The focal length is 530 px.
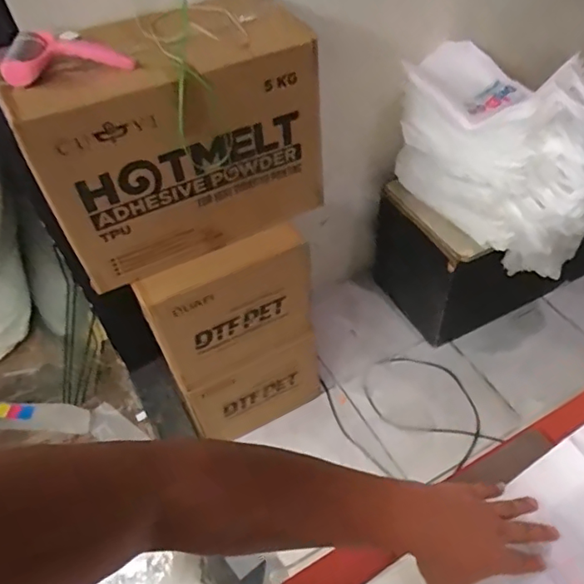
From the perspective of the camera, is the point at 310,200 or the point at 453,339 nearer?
the point at 310,200

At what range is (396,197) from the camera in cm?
155.0

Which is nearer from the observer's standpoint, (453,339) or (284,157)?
(284,157)

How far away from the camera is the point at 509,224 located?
131.3 cm

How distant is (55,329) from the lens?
1961 mm

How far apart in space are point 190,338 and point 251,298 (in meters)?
0.16

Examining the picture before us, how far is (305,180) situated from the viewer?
115.9 cm

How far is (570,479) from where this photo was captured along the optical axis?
549 mm

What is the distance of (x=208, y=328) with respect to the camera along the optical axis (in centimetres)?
119.6

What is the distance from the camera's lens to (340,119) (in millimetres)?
1522

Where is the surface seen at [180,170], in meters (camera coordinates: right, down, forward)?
(-0.200, -0.218, 0.988)

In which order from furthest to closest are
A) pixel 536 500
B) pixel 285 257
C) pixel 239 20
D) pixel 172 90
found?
pixel 285 257
pixel 239 20
pixel 172 90
pixel 536 500

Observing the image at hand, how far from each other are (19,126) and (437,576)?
81.2cm

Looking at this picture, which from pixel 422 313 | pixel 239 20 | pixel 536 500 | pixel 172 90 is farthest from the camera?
pixel 422 313

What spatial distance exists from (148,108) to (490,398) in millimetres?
1346

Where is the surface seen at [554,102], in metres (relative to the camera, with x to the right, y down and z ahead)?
(0.578, -0.415, 1.149)

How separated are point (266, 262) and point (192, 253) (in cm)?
15.6

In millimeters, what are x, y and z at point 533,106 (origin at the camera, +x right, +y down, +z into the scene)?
(537, -409, 1162)

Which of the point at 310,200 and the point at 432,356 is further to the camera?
the point at 432,356

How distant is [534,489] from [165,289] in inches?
32.51

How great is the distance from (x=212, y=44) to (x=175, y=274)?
44.7 centimetres

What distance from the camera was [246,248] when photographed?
1.20m

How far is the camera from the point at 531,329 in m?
1.79
